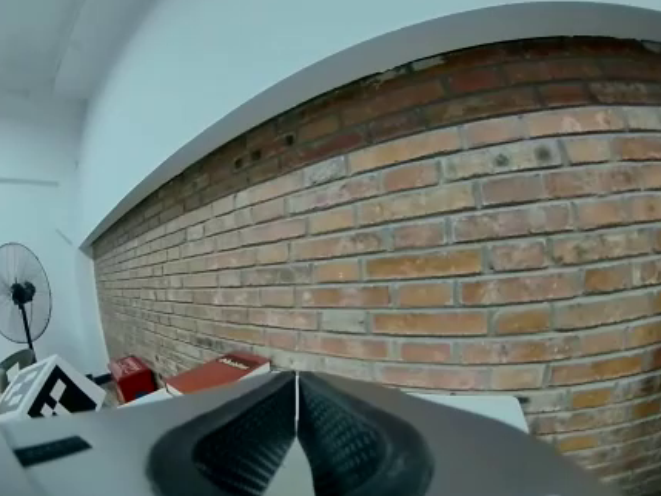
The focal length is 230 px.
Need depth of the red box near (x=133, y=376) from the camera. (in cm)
About 101.0 cm

